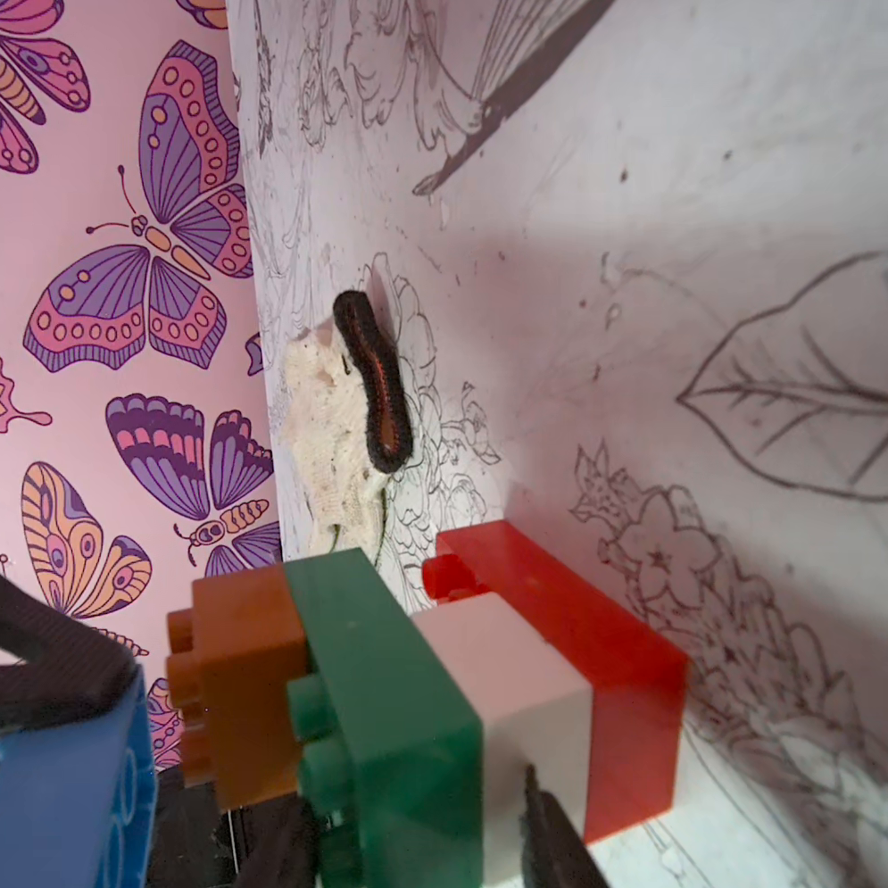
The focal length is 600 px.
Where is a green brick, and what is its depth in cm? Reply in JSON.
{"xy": [382, 717], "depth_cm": 8.8}
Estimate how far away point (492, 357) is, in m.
0.15
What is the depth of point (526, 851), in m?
0.09
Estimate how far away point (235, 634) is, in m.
0.11
